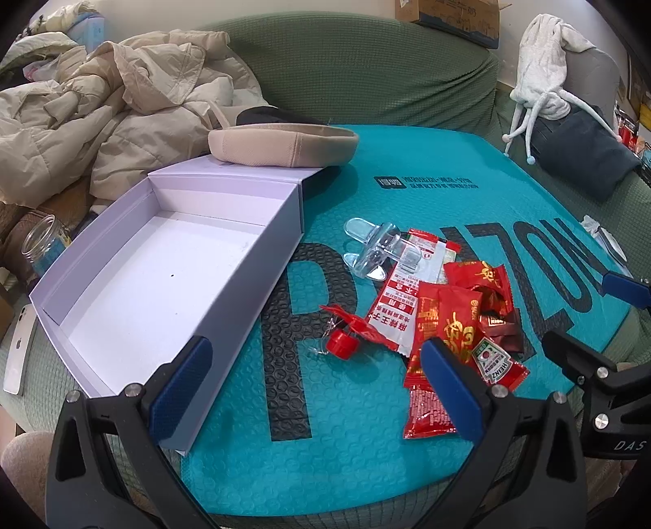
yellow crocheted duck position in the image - No yellow crocheted duck in view.
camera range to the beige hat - 0.232 metres.
